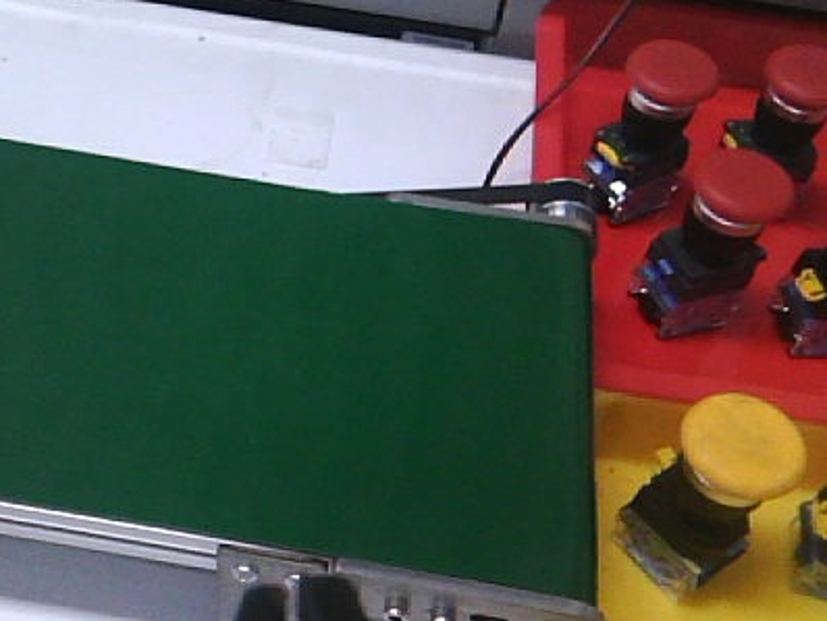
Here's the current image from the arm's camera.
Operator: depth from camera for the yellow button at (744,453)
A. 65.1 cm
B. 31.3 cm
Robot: B. 31.3 cm
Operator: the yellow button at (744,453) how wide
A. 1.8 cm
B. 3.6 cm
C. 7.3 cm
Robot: B. 3.6 cm
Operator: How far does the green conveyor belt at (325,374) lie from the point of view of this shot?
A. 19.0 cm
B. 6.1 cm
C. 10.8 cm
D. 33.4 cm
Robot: D. 33.4 cm
